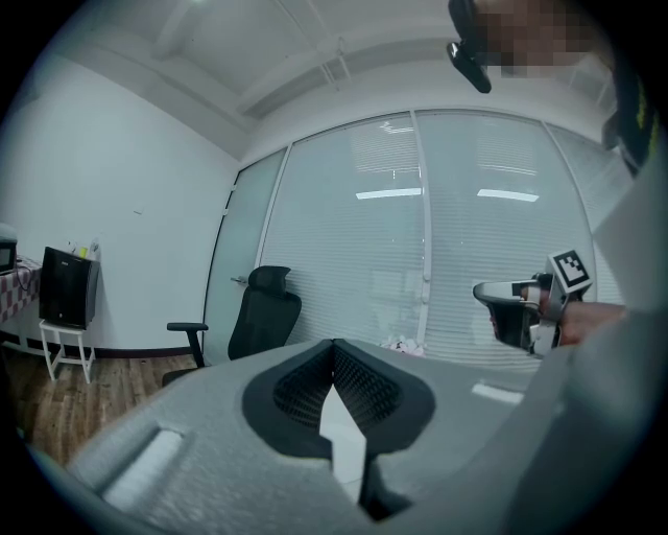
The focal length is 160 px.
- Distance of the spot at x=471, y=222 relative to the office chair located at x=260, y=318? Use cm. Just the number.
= 121.3
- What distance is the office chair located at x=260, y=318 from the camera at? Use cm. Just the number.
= 83.6
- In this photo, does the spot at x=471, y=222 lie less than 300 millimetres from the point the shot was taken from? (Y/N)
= N
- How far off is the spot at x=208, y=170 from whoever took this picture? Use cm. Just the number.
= 135.8
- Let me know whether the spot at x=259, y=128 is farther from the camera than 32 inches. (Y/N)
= Y
